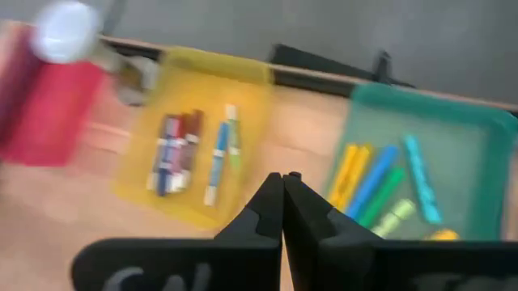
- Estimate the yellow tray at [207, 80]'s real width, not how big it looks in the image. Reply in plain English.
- 19.8 centimeters
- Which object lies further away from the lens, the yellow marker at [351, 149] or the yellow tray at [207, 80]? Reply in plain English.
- The yellow tray is further.
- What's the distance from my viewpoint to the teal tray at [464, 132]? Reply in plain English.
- Close to 35.2 centimeters.
